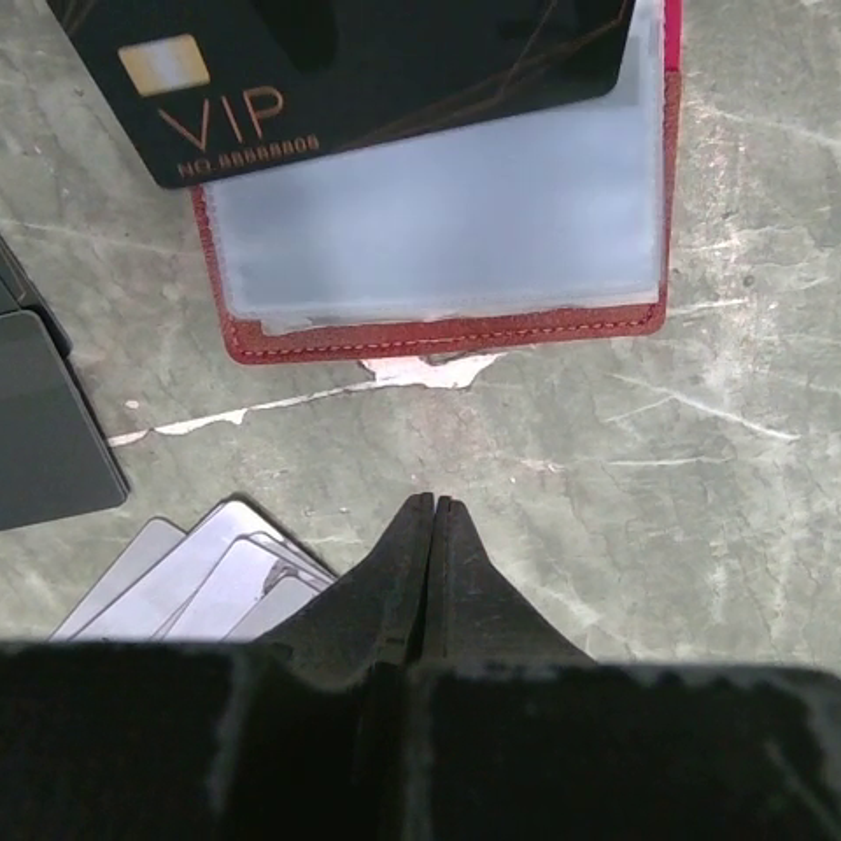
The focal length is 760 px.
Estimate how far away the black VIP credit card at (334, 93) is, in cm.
12.9
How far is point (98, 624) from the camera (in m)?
0.214
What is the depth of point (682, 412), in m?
0.194
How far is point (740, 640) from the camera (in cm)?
22.8
